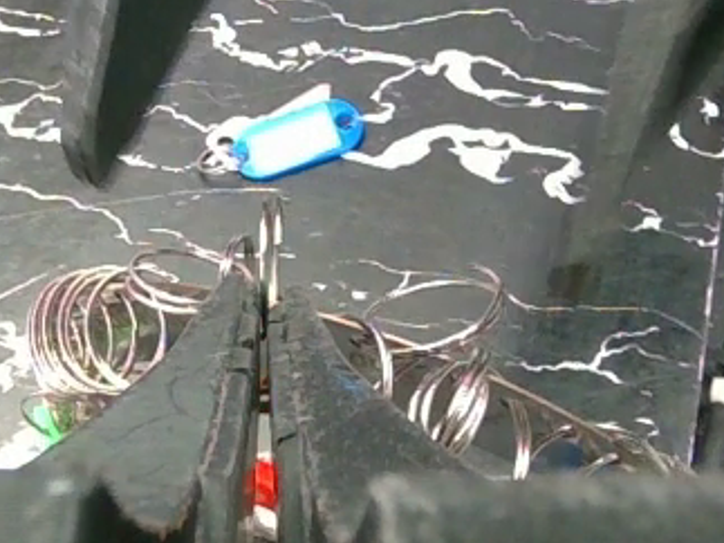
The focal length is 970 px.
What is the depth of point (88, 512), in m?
0.04
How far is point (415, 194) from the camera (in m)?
0.34
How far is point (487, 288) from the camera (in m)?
0.30
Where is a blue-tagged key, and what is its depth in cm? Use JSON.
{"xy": [305, 135], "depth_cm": 35.4}
